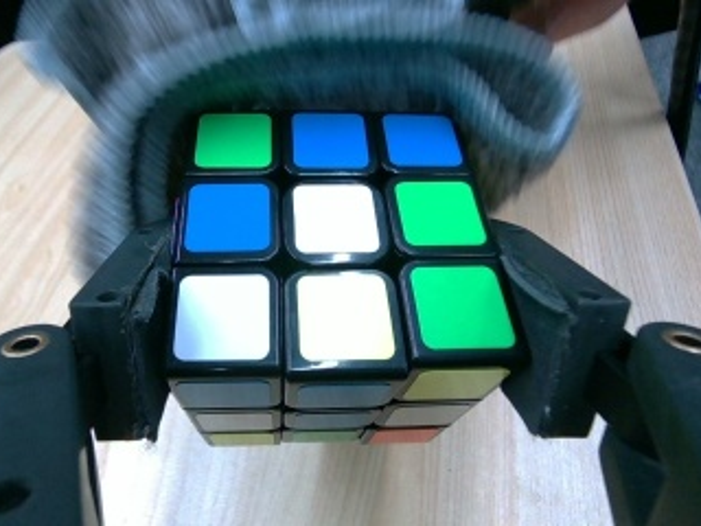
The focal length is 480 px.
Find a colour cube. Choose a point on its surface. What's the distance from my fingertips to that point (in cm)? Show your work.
Where the fingertips would meet: at (336, 271), depth ≈ 11.2 cm
Colour cube: at (347, 334), depth ≈ 8.0 cm
Forward = object depth - fingertip depth = 8.0 - 11.2 = -3.2 cm
Right of the fingertips ≈ -0.1 cm
Down from the fingertips ≈ 1.0 cm
Straight-line distance = sqrt(forward^2 + right^2 + down^2) = sqrt((-3.2)^2 + (-0.1)^2 + 1.0^2) = 3.4 cm
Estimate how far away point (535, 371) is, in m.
0.078
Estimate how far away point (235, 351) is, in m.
0.078
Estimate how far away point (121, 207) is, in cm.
12.1
